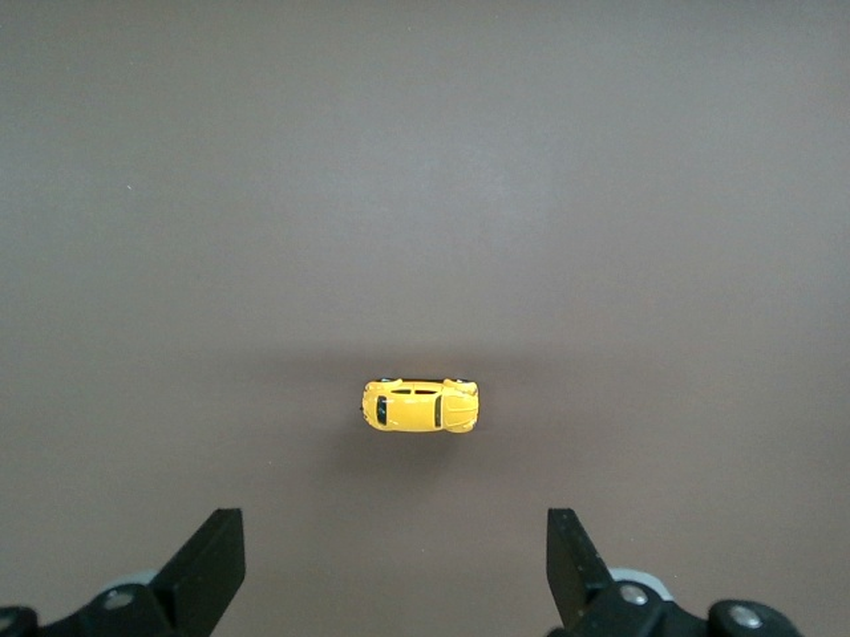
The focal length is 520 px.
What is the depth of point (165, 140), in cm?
45.9
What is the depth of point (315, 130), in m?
0.457
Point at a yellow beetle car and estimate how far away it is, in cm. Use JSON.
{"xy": [396, 405], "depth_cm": 44.9}
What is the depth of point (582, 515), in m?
0.499
